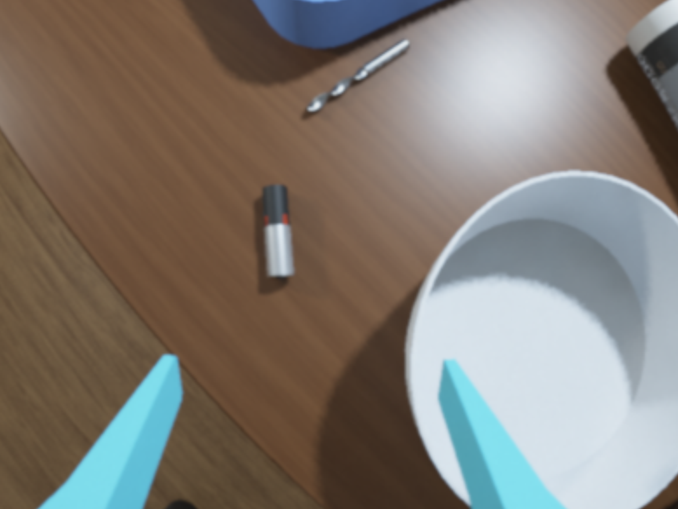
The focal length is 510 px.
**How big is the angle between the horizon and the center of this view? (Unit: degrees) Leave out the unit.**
82

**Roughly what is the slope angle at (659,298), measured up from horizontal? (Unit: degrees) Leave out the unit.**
80

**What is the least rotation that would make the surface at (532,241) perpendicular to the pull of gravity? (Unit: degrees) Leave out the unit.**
0

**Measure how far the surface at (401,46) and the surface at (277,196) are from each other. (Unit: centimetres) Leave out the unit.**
12.4

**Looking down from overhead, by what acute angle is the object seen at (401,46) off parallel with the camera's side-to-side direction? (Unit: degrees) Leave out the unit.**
38

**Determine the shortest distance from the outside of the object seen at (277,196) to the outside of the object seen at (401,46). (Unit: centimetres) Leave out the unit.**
4.8

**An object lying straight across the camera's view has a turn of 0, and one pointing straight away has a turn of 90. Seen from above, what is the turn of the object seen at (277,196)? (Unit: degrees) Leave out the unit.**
85

